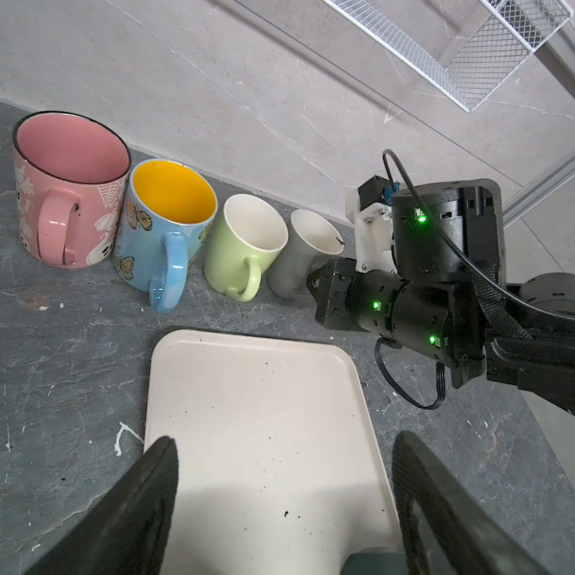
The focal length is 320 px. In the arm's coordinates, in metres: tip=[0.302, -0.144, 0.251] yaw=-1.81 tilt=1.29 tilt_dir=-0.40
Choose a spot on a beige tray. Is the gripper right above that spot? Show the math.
Beige tray: pixel (255, 398)
Spot straight below the gripper: (129, 554)
Error right in the image ≈ 0.092 m
Error up in the image ≈ 0.129 m
Image right, in the arm's axes = (cos(yaw), sin(yaw)) = (cos(-1.81), sin(-1.81)) = (-0.237, -0.972)
Image up, in the arm's axes = (-sin(yaw), cos(yaw)) = (0.972, -0.237)
Move = error right * image right + error up * image up = 0.092 * (-0.237, -0.972) + 0.129 * (0.972, -0.237) = (0.104, -0.120) m
Goal = tip + move = (0.302, -0.144) + (0.104, -0.120) = (0.406, -0.264) m
Length of the move = sqrt(0.104^2 + (-0.120)^2) = 0.159 m
Lined up (within 0.02 m)? 0.159 >= 0.02, so no
